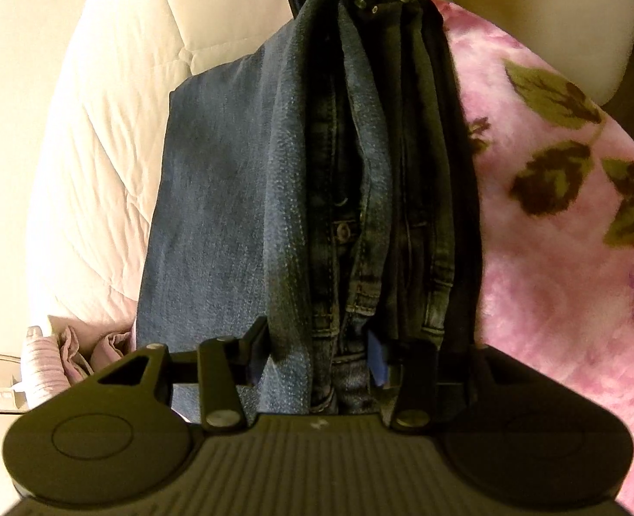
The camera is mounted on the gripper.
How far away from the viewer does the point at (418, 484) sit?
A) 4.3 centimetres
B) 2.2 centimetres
A
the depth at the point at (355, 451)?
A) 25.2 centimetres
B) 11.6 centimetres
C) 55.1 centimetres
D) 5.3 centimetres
D
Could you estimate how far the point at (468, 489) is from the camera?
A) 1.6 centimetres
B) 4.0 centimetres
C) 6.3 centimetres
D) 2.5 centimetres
B
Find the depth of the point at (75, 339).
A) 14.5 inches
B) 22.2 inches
B
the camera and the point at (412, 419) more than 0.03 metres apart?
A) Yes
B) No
A
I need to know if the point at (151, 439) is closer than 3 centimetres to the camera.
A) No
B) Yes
A
